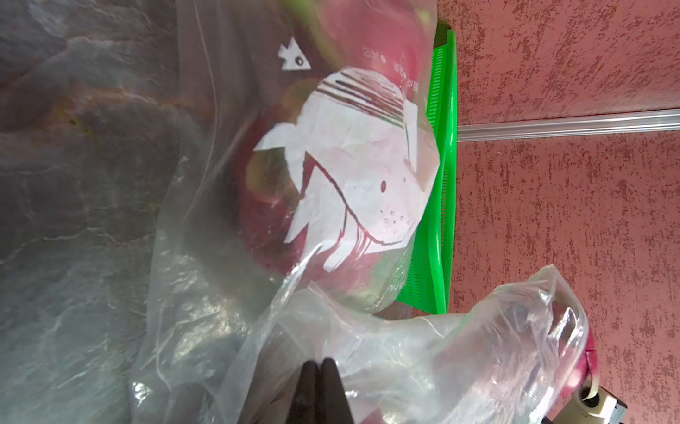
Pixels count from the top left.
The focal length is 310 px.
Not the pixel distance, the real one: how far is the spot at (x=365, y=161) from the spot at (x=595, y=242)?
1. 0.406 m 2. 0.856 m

2

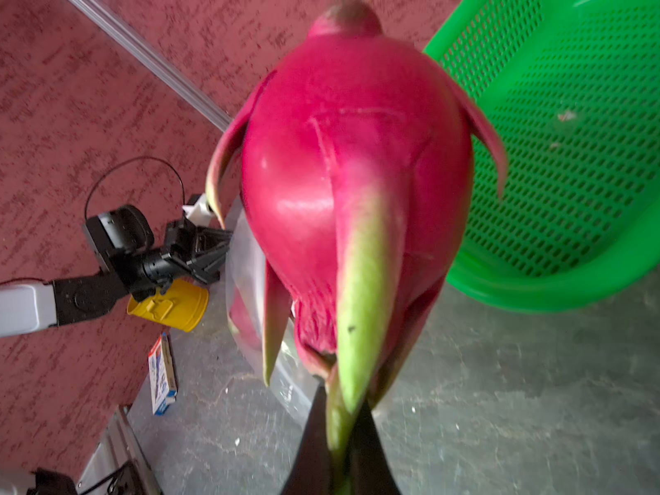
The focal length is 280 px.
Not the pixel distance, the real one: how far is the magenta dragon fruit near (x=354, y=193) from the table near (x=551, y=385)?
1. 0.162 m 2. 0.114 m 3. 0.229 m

3

